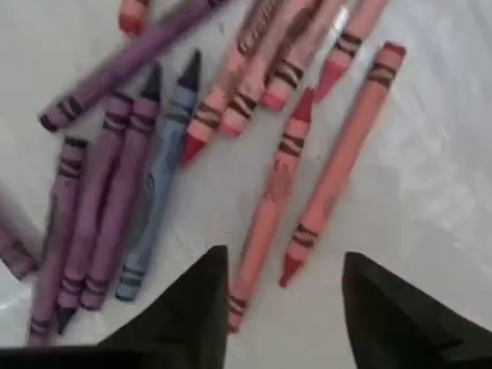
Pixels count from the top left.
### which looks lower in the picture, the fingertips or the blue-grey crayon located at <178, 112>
the fingertips

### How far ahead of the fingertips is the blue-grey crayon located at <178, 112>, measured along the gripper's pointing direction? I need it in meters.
0.044 m

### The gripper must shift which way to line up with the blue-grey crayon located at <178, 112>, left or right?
left

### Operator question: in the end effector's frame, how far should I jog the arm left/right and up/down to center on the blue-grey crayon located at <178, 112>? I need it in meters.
0.034 m left, then 0.034 m up

